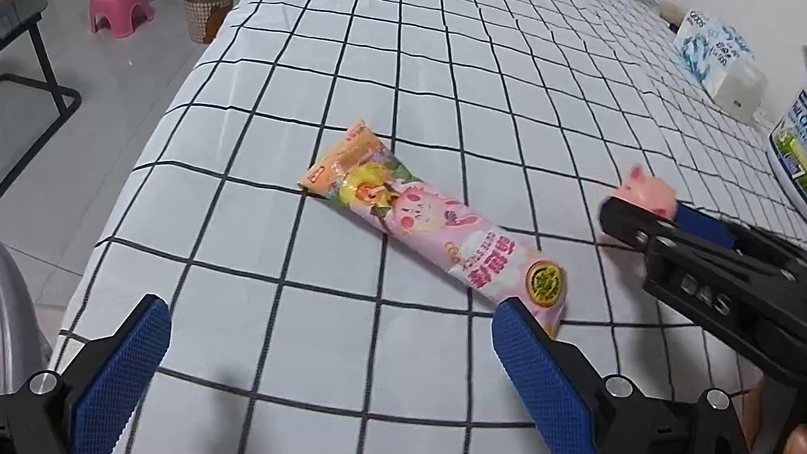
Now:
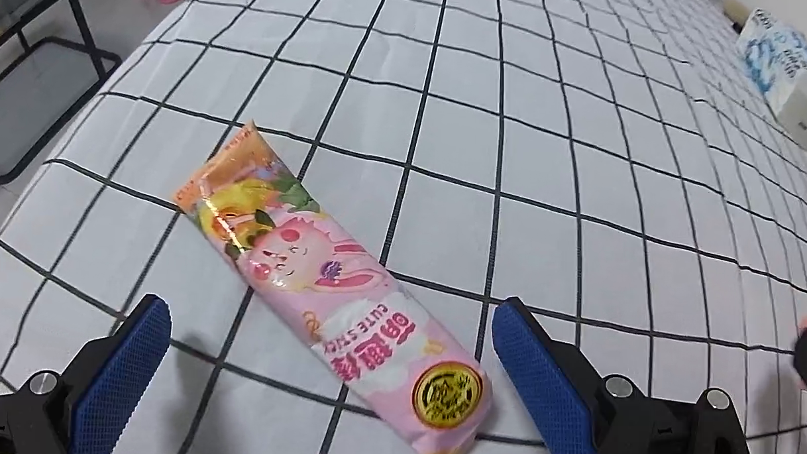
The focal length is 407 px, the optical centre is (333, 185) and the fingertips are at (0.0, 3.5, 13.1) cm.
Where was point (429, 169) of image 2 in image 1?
[477, 153]
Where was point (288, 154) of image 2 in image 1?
[385, 144]
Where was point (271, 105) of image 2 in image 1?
[347, 111]
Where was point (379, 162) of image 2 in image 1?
[442, 150]
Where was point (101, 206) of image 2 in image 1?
[226, 197]
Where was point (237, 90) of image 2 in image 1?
[315, 100]
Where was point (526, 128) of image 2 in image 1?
[530, 121]
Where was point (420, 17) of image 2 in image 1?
[432, 41]
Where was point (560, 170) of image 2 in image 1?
[559, 149]
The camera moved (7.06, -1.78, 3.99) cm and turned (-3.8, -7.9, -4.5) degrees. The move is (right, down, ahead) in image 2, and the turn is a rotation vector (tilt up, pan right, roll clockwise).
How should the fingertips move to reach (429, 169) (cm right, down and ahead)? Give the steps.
Match in image 1: (477, 153)
Lens distortion: small
With the camera's turn undone = (477, 153) rotated by (3.8, 7.9, 4.5) degrees = (548, 137)
Shift in x = 548 - 429 = 119 px
Pixels from centre = 548 - 333 = 215 px
Depth = (focal length * move right - pixels from centre * move ahead) / shift = (407 * 7.06 - 215 * 3.99) / 119 = (2873.42 - 857.85) / 119 = 2015.57 / 119 = 16.9 cm
Right of the camera = (x - centre x) * depth / focal length = (429 - 333) * 16.9 / 407 = 4.0 cm
Down from the camera = (y - centre y) * depth / focal length = (169 - 185) * 16.9 / 407 = -0.7 cm
From the fingertips = (right, down, depth) - fingertips = (4.0, -0.7, 16.9) - (0.0, 3.5, 13.1) = (4.0, -4.2, 3.8) cm
Is that point where the fingertips would close? no
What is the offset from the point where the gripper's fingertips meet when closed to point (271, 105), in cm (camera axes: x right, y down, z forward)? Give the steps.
Match in image 1: (347, 111)
Lens distortion: small
With the camera's turn undone = (347, 111) rotated by (3.8, 7.9, 4.5) degrees = (411, 85)
Shift in x = 411 - 271 = 140 px
Pixels from centre = 411 - 333 = 78 px
Depth = (focal length * move right - pixels from centre * move ahead) / shift = (407 * 7.06 - 78 * 3.99) / 140 = (2873.42 - 311.22) / 140 = 2562.2 / 140 = 18.3 cm
Right of the camera: about -2.9 cm
Down from the camera: about -3.7 cm
From the fingertips = (right, down, depth) - fingertips = (-2.9, -3.7, 18.3) - (0.0, 3.5, 13.1) = (-2.9, -7.2, 5.2) cm
Is that point where the fingertips would close? no
